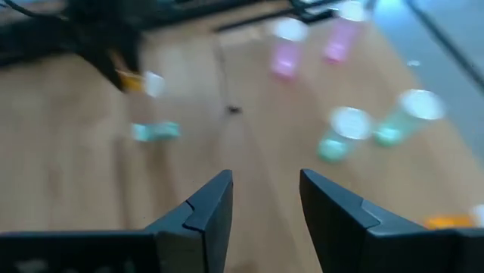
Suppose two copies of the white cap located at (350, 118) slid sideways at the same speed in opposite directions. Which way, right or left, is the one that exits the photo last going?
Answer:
left
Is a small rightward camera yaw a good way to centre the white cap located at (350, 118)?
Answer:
yes
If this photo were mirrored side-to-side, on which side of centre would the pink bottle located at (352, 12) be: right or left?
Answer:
left
